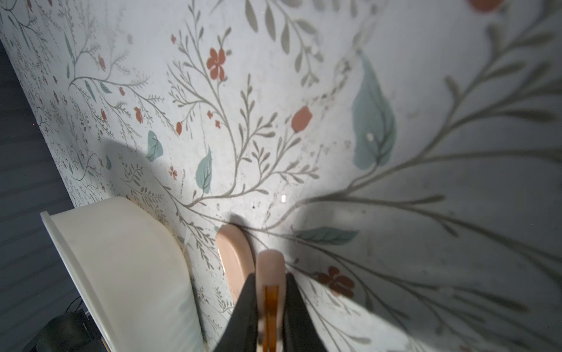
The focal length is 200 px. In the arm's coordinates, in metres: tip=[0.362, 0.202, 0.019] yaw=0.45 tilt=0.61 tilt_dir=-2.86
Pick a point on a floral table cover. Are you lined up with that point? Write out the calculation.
Floral table cover: pixel (356, 127)
Spot straight below the gripper: (286, 268)
Error right in the picture ≈ 0.025 m
Error up in the picture ≈ 0.071 m
Picture right, in the arm's axes = (cos(yaw), sin(yaw)) = (cos(0.45), sin(0.45)) = (0.900, 0.435)
Picture up, in the arm's axes = (-sin(yaw), cos(yaw)) = (-0.435, 0.900)
Move = error right * picture right + error up * picture up = 0.025 * (0.900, 0.435) + 0.071 * (-0.435, 0.900) = (-0.008, 0.075) m
Target = tip + move = (0.362, 0.202) + (-0.008, 0.075) = (0.354, 0.277) m
Distance to move = sqrt((-0.008)^2 + 0.075^2) = 0.075 m
Lined up (within 0.02 m)? 0.075 >= 0.02, so no
